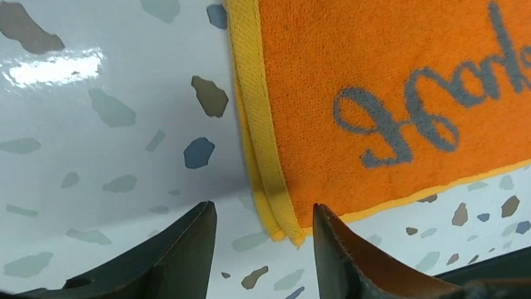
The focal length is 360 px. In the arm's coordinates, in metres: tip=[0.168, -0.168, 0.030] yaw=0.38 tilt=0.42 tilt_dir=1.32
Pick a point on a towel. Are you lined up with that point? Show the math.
Towel: at (400, 54)
Spot straight below the gripper: (253, 183)
Gap right in the picture ≈ 0.063 m
Gap up in the picture ≈ 0.058 m
Picture right, in the arm's axes = (cos(yaw), sin(yaw)) = (cos(0.38), sin(0.38)) = (0.929, 0.371)
Picture up, in the arm's axes = (-sin(yaw), cos(yaw)) = (-0.371, 0.929)
Move = gap right × picture right + gap up × picture up = 0.063 × (0.929, 0.371) + 0.058 × (-0.371, 0.929) = (0.037, 0.077) m
New position = tip + move = (0.168, -0.168) + (0.037, 0.077) = (0.205, -0.091) m
Length of the move = √(0.037² + 0.077²) = 0.085 m
Lined up (within 0.02 m)? 0.085 ≥ 0.02, so no
